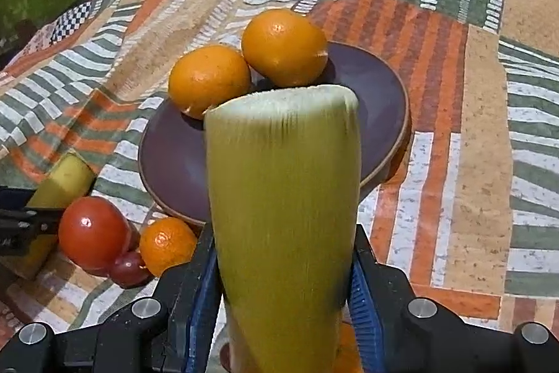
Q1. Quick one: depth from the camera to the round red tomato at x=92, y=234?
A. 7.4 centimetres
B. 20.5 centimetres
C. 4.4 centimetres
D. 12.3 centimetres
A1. B

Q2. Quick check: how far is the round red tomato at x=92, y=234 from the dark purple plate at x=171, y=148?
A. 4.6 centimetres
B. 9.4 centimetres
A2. B

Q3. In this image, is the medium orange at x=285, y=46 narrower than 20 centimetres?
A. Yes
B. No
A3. A

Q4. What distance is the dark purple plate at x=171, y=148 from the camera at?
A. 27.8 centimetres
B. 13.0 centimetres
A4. A

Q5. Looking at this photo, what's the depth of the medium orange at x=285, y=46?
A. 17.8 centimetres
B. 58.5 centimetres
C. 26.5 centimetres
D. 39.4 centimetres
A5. C

